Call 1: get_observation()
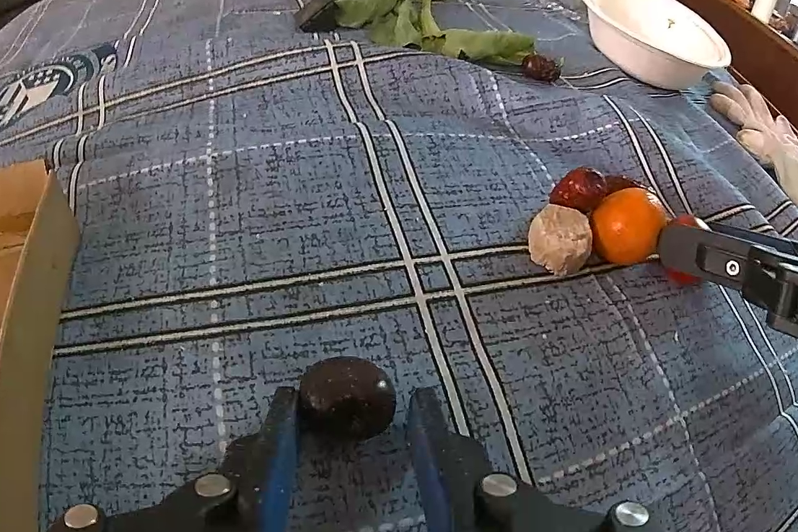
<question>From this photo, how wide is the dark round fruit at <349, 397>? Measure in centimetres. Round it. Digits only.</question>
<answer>3</answer>
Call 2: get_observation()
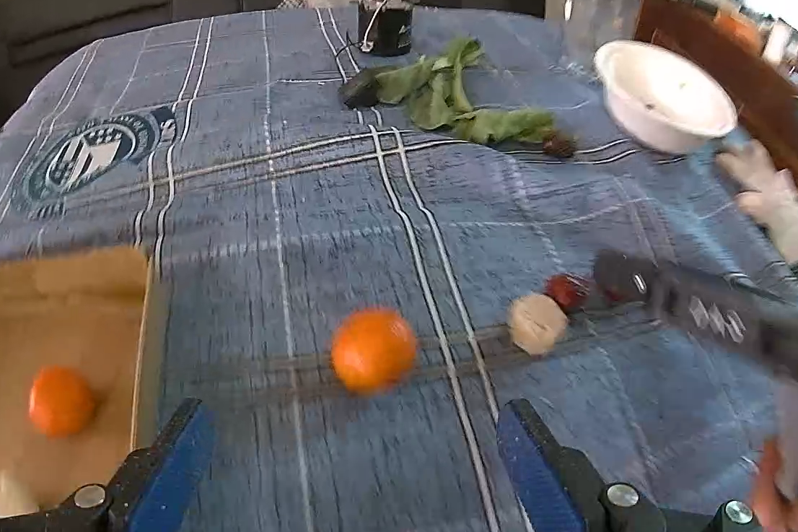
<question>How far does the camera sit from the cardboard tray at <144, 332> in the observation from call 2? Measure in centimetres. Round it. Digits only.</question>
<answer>17</answer>
